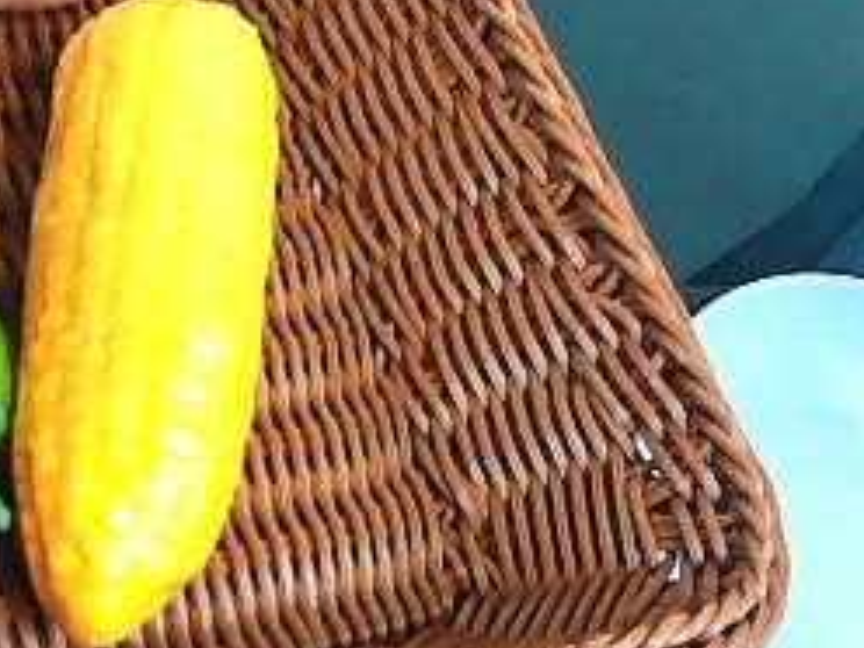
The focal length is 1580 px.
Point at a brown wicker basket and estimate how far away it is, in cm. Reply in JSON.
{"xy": [506, 531], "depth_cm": 34.2}
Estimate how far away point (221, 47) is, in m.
0.31
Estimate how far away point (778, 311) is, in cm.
42.6
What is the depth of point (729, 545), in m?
0.32
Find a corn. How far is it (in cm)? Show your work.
Location: (151, 224)
Endpoints: (27, 310), (259, 332)
Apparent span = √((259 − 27)² + (332 − 310)²) = 233 px
Physical span ≈ 4.2 cm
Depth = focal length × physical span / apparent span = 1580 × 4.2 / 233 = 28.5 cm
